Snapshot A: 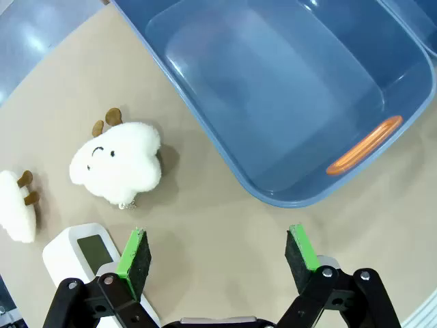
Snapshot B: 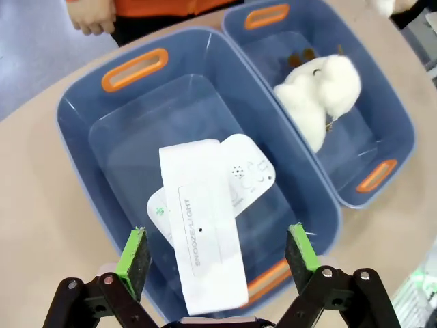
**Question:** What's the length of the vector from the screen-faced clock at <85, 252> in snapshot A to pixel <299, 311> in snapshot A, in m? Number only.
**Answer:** 0.195

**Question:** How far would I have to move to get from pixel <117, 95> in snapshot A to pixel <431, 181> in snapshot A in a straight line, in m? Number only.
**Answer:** 0.391

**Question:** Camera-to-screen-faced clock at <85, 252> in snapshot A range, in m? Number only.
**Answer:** 0.196

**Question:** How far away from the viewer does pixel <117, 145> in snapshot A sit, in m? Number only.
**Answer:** 0.208

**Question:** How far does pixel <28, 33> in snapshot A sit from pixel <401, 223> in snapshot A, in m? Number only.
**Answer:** 2.545

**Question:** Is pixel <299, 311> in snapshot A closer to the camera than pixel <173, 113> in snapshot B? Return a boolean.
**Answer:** True

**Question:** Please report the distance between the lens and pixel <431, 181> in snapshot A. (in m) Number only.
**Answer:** 0.216

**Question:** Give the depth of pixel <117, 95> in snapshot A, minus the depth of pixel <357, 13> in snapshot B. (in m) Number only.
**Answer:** -0.185

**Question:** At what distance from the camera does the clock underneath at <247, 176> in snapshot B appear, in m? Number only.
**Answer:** 0.254

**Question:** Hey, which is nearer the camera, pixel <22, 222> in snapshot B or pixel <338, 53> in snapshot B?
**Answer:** pixel <22, 222> in snapshot B

